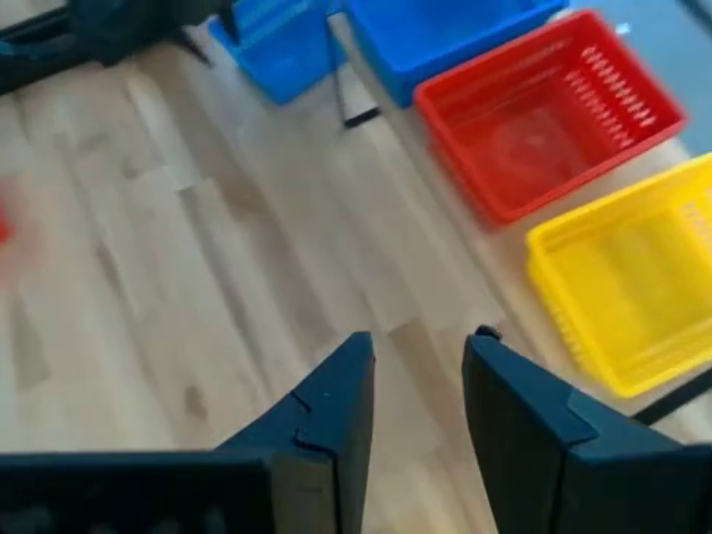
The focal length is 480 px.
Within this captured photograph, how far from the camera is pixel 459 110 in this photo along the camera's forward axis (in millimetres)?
372

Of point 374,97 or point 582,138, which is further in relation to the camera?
point 374,97

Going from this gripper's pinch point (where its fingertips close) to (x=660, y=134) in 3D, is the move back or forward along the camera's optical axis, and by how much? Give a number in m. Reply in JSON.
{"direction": "forward", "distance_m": 0.199}

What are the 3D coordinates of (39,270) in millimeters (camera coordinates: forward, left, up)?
(521, 337, -4)

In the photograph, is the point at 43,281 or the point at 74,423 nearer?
the point at 74,423

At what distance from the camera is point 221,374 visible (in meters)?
0.48

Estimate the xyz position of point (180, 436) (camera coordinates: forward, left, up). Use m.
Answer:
(0.459, 0.166, -0.161)

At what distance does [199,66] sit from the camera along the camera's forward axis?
1.985 feet

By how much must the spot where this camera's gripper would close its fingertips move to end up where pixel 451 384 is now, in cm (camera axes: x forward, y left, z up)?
(35.9, -7.9, -9.7)

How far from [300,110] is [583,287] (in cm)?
39.0

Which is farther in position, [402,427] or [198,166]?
[198,166]

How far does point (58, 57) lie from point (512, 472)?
2.301 feet

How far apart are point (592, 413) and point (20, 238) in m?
0.62

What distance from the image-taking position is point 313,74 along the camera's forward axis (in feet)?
1.92

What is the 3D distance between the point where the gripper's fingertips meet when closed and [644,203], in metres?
0.29

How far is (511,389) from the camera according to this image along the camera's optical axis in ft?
0.25

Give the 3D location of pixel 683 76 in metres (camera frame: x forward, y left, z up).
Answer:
(1.613, -1.139, 0.664)

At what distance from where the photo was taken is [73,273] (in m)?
0.52

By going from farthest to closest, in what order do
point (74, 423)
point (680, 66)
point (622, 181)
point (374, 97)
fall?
point (680, 66) > point (74, 423) > point (374, 97) > point (622, 181)

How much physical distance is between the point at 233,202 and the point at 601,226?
376 mm

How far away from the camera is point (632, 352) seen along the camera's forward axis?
0.32m

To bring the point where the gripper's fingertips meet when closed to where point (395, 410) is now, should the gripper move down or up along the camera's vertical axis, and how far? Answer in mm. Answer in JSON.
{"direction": "down", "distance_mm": 119}

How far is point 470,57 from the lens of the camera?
36.0cm

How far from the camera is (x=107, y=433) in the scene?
0.46 m

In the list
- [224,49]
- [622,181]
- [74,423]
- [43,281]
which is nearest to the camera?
[622,181]

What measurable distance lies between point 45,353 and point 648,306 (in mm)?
546

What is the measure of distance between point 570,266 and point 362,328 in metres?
0.22
